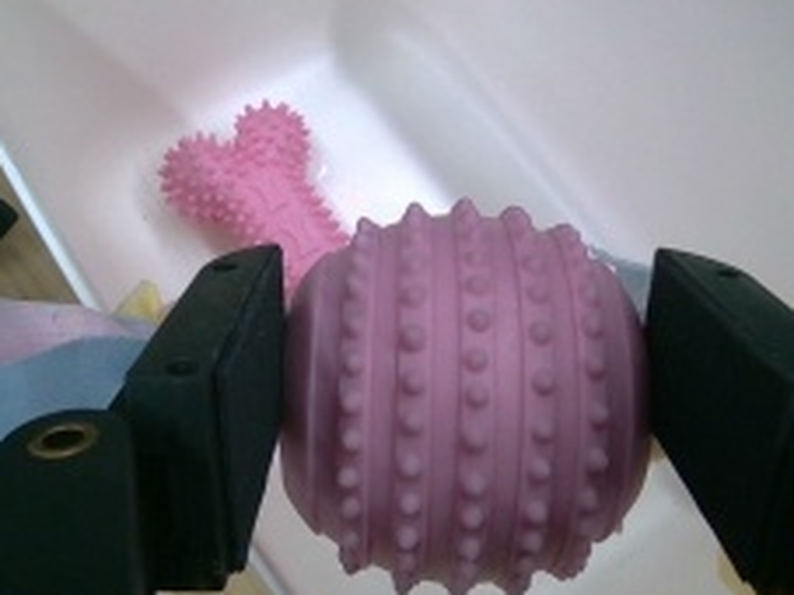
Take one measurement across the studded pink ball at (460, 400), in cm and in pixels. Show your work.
Real size ~ 4.5 cm
Edges: (288, 400), (645, 400)
Size in pixels = 645 - 288 = 357 px
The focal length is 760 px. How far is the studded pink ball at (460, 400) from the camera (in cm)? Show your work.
Distance from the camera = focal length * real size / size in pixels = 760 * 4.5 / 357 = 9.6 cm
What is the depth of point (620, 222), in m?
0.289
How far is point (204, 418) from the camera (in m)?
0.071
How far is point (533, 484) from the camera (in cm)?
9.0
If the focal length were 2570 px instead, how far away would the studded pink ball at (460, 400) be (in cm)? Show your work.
Distance from the camera = focal length * real size / size in pixels = 2570 * 4.5 / 357 = 32.4 cm
